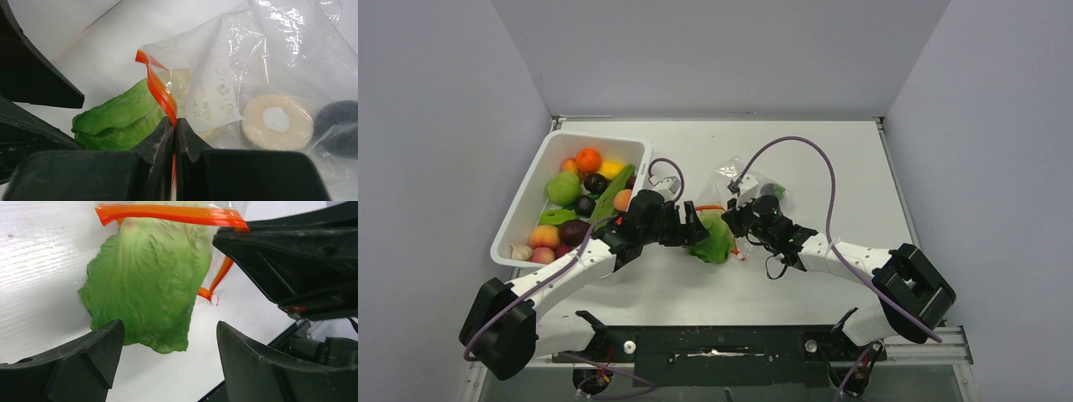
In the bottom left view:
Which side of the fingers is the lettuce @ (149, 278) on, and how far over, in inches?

left by 0.7 inches

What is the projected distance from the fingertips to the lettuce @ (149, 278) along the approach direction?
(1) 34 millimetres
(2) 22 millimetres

1

